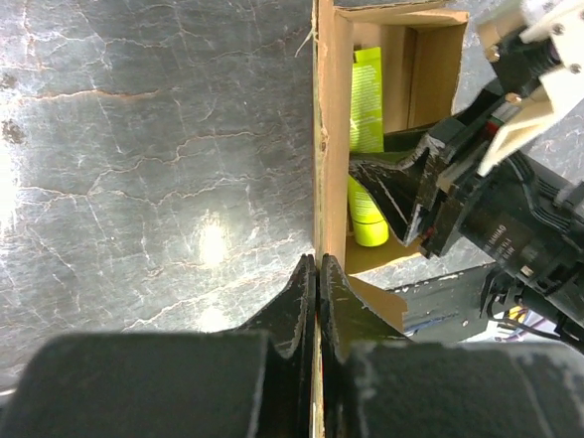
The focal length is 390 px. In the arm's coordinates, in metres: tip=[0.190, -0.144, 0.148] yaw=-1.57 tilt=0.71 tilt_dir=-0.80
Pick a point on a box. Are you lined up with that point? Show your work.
Box: pixel (418, 35)
Going straight down, the gripper lands at: (208, 176)
Error right in the picture ≈ 0.170 m
Error up in the picture ≈ 0.089 m
Picture right, in the arm's axes = (cos(yaw), sin(yaw)) = (cos(-1.57), sin(-1.57)) = (0.001, -1.000)
Picture up, in the arm's axes = (-sin(yaw), cos(yaw)) = (1.000, 0.001)
Move = error right * picture right + error up * picture up = 0.170 * (0.001, -1.000) + 0.089 * (1.000, 0.001) = (0.089, -0.170) m
Goal = tip + move = (0.190, -0.144) + (0.089, -0.170) = (0.279, -0.314) m
Distance to move = sqrt(0.089^2 + (-0.170)^2) = 0.192 m
Lined up (within 0.02 m)? 0.192 >= 0.02, so no
